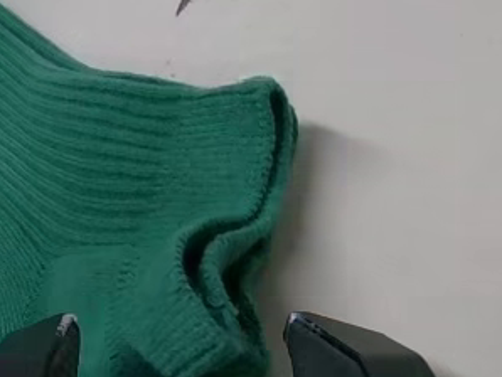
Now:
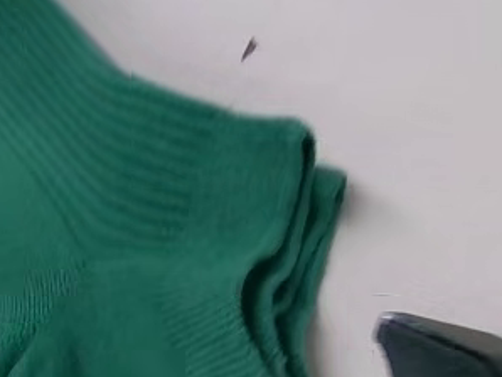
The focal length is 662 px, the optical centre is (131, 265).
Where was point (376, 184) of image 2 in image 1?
[314, 105]
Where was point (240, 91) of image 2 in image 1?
[176, 46]
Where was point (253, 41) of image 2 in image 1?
out of view
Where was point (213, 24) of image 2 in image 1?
out of view
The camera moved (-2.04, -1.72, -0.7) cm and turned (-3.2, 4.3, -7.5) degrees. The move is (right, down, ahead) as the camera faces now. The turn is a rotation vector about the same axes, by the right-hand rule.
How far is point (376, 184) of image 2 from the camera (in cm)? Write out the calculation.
Match in image 1: (314, 105)
Lens distortion: small
Without the rotation = (314, 105) rotated by (3.2, -4.3, 7.5) degrees = (285, 91)
Disparity in y = 91 - 184 = -93 px
Pixels from centre = 91 - 265 = -174 px
Depth = (focal length × move down - pixels from centre × move ahead) / disparity = (662 × (-1.72) - (-174) × (-0.7)) / (-93) = (-1138.64 - 121.8) / (-93) = -1260.44 / (-93) = 13.6 cm
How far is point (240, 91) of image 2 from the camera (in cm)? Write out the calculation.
Match in image 1: (176, 46)
Lens distortion: small
Without the rotation = (176, 46) rotated by (3.2, -4.3, 7.5) degrees = (158, 10)
Disparity in x = 158 - 240 = -82 px
Pixels from centre = 158 - 131 = 27 px
Depth = (focal length × move right - pixels from centre × move ahead) / disparity = (662 × (-2.04) - 27 × (-0.7)) / (-82) = (-1350.48 - (-18.9)) / (-82) = -1331.58 / (-82) = 16.2 cm
